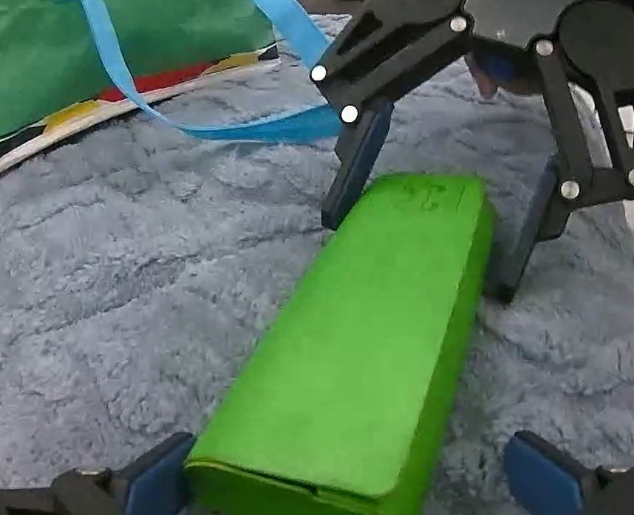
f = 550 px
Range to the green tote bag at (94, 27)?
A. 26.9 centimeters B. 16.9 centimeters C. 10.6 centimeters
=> A. 26.9 centimeters
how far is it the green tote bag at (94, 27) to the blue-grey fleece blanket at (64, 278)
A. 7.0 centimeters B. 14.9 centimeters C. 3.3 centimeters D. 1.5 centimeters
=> B. 14.9 centimeters
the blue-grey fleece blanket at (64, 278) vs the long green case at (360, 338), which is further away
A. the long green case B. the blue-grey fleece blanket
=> B. the blue-grey fleece blanket
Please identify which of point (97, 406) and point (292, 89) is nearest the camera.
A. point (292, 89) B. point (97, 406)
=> B. point (97, 406)
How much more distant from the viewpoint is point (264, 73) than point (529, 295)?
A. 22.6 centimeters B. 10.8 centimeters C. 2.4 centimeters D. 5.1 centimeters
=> A. 22.6 centimeters
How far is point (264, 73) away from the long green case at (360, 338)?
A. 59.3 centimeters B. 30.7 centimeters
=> B. 30.7 centimeters
